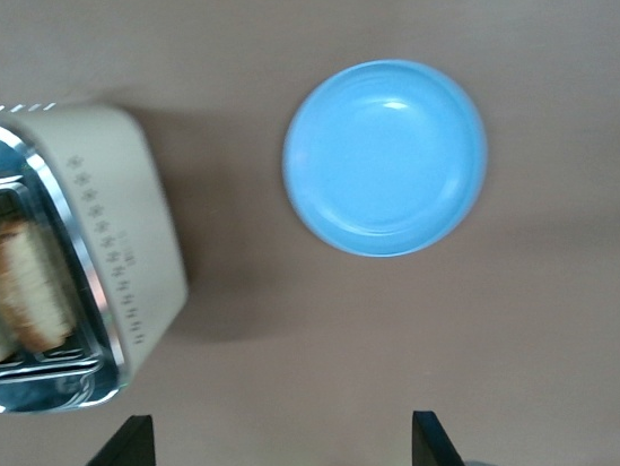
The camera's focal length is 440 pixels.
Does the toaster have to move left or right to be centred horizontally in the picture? right
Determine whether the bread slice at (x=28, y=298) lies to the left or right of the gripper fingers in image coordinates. left
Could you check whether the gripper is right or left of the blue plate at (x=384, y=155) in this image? left
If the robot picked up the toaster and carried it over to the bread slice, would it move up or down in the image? down
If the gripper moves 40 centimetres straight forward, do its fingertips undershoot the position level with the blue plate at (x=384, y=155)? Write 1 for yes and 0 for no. 0
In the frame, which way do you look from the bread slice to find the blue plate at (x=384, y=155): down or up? up
